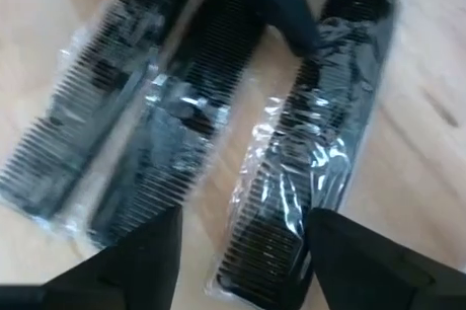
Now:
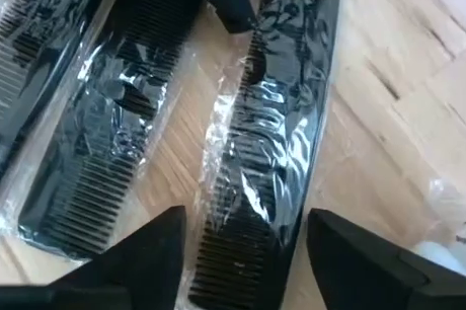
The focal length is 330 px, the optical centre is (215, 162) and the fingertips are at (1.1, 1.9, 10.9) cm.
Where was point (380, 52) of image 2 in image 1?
[436, 82]
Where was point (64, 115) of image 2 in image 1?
[133, 132]
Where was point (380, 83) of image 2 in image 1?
[435, 111]
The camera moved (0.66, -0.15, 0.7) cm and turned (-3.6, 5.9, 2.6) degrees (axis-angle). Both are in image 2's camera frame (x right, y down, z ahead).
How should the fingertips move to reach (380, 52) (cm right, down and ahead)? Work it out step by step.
Same point in image 1: (436, 82)
Lens distortion: small
Corrected for the turn = (436, 82) rotated by (3.6, -5.9, -2.6) degrees = (389, 56)
Disparity in x = 389 - 380 = 9 px, too small to triangulate
Depth by eye ≈ 10.4 cm
Right of the camera = (x - centre x) × depth / focal length = (380 - 215) × 10.4 / 330 = 5.2 cm
Down from the camera = (y - centre y) × depth / focal length = (52 - 162) × 10.4 / 330 = -3.5 cm
From the fingertips = (right, down, depth) - fingertips = (5.2, -3.5, 10.4) - (1.1, 1.9, 10.9) = (4.1, -5.4, -0.5) cm
Between the fingers? no
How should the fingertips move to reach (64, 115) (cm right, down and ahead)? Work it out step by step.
Same point in image 1: (133, 132)
Lens distortion: small
Corrected for the turn = (133, 132) rotated by (3.6, -5.9, -2.6) degrees = (93, 114)
Disparity in x = 93 - 64 = 29 px
Pixels from centre = 93 - 215 = -122 px
Depth = (focal length × move right - pixels from centre × move ahead) / disparity = (330 × 0.66 - (-122) × 0.7) / 29 = (217.8 - (-85.4)) / 29 = 303.2 / 29 = 10.5 cm
Right of the camera = (x - centre x) × depth / focal length = (64 - 215) × 10.5 / 330 = -4.8 cm
Down from the camera = (y - centre y) × depth / focal length = (115 - 162) × 10.5 / 330 = -1.5 cm
From the fingertips = (right, down, depth) - fingertips = (-4.8, -1.5, 10.5) - (1.1, 1.9, 10.9) = (-5.9, -3.4, -0.4) cm
Between the fingers? no
